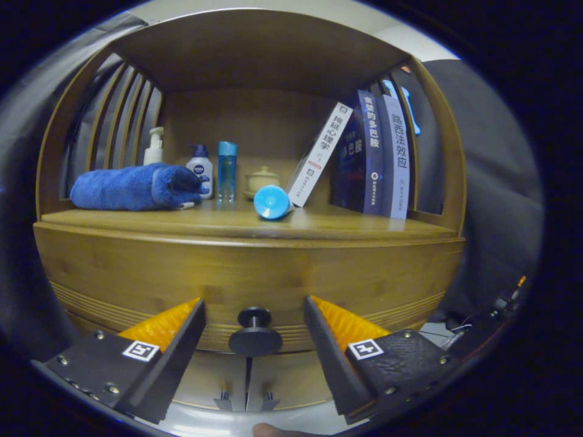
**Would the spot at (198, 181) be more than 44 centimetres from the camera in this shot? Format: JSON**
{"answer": false}

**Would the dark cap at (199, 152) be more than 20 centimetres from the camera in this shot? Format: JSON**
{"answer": true}

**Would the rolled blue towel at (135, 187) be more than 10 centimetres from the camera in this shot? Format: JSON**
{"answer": true}

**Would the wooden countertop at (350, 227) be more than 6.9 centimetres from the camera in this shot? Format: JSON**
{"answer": true}

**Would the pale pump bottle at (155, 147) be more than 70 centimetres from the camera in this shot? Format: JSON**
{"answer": false}

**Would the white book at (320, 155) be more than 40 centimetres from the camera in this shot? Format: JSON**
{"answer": false}

